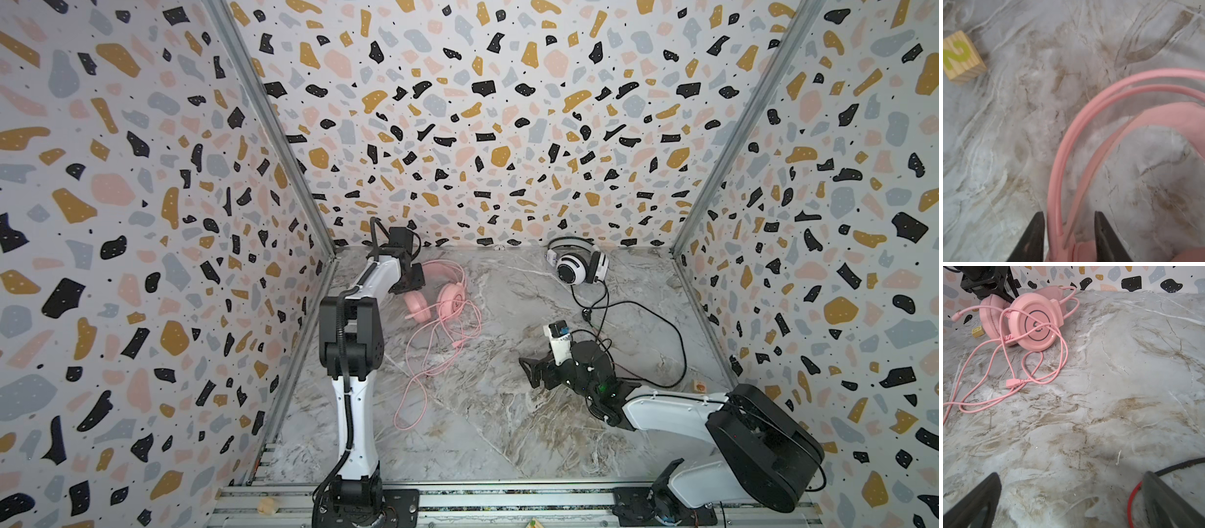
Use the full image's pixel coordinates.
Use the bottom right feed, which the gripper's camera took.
Prompt: Move the jaws to point at the ear cup @ 1039,322: how far each way? Answer in a sentence.
Response: Centering the claw on the ear cup @ 1039,322 means moving it 59 millimeters left and 79 millimeters up.

Prompt: How far in front of the end effector tip, along its axis, is the ear cup @ 1039,322? Answer in a sentence.
Response: Along the tool axis, the ear cup @ 1039,322 sits beyond the tool tip by 252 millimeters.

